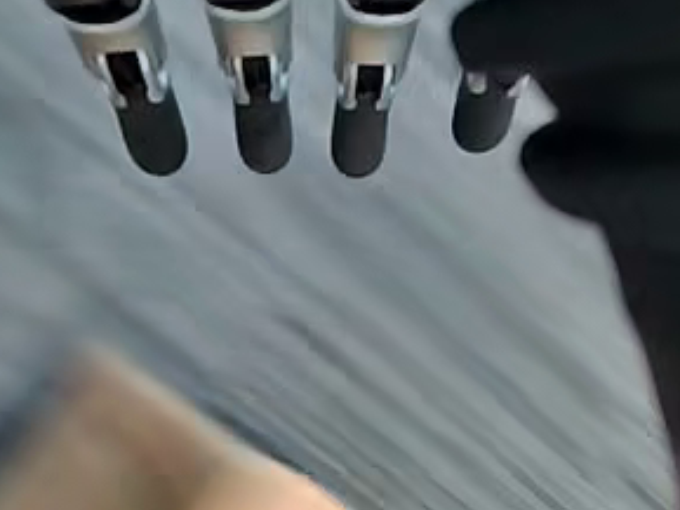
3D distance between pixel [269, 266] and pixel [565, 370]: 13.0 inches.
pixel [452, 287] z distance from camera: 27.0 inches.
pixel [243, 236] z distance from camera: 23.8 inches.
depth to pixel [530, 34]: 2.4 inches.
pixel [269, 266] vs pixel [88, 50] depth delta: 18.7 inches.
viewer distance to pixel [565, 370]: 29.1 inches.
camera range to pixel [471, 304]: 27.3 inches.
